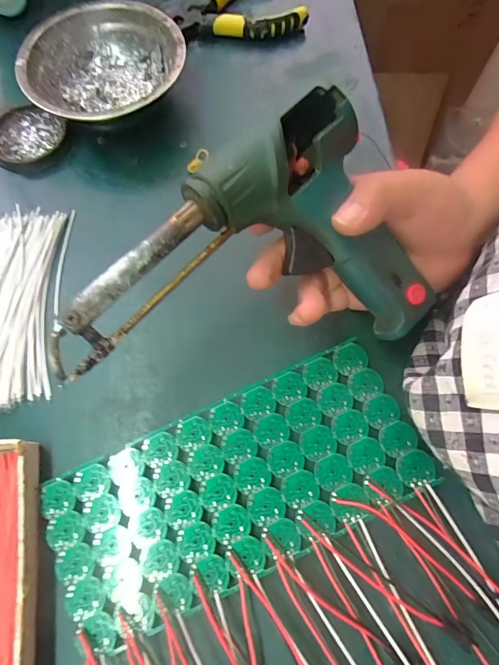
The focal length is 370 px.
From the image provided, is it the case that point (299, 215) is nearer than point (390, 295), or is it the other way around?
point (299, 215)

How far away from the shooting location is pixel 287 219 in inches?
7.53

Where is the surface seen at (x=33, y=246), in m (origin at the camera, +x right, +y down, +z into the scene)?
(-0.161, -0.064, 0.271)

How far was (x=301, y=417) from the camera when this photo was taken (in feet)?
0.741

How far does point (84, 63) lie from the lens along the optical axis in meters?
0.325

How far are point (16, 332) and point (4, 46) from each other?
314 mm

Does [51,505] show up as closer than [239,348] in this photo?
Yes

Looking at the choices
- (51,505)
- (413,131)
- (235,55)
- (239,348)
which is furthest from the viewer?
(413,131)

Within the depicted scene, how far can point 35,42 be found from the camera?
295 mm

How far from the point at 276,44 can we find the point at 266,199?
0.256 m

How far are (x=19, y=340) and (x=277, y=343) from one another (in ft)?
0.587

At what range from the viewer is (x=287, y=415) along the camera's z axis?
0.743 ft

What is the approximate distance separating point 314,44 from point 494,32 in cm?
62.5

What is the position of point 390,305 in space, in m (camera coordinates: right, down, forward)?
(0.082, -0.015, 0.215)

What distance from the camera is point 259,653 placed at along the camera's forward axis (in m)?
0.190

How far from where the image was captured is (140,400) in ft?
0.783

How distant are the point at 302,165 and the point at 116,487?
210 millimetres

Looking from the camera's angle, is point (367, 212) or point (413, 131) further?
point (413, 131)

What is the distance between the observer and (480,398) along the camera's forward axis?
6.83 inches

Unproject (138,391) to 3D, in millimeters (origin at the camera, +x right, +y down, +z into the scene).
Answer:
(-74, 40, 241)

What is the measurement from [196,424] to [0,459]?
120 mm

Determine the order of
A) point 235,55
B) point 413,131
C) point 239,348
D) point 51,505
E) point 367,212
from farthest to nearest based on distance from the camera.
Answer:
point 413,131 → point 235,55 → point 239,348 → point 51,505 → point 367,212

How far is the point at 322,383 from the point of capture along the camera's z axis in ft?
0.766
